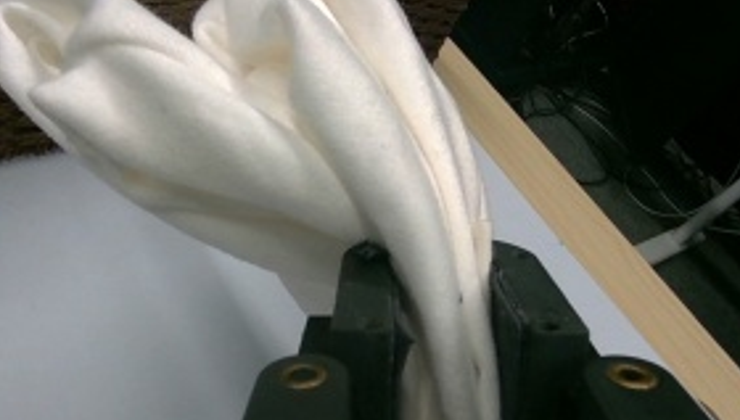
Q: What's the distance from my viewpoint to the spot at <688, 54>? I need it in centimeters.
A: 152.4 centimeters
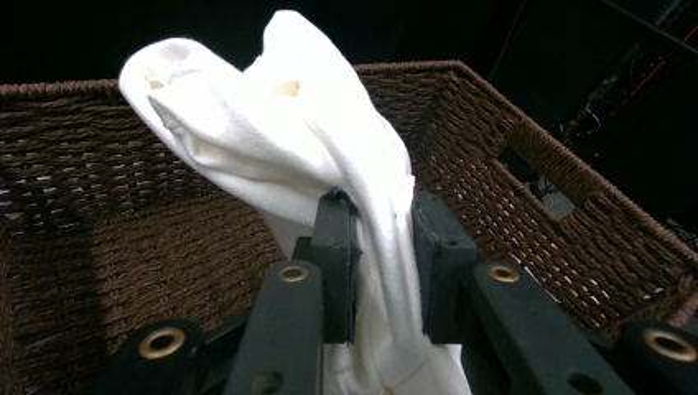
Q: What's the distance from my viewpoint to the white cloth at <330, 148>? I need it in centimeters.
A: 9.4 centimeters
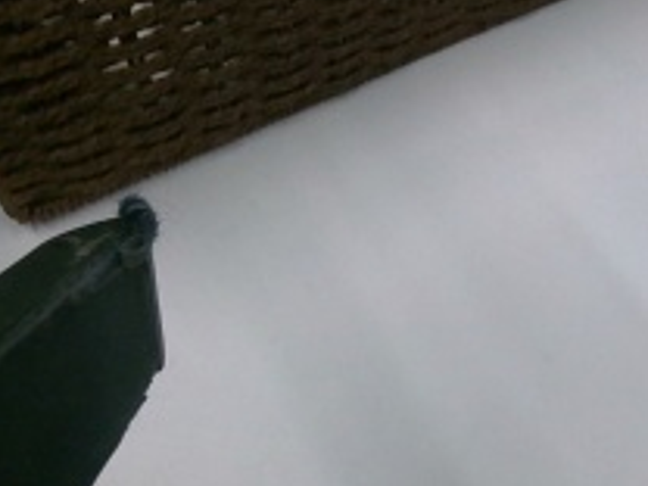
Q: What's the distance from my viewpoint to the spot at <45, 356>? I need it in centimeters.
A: 6.9 centimeters
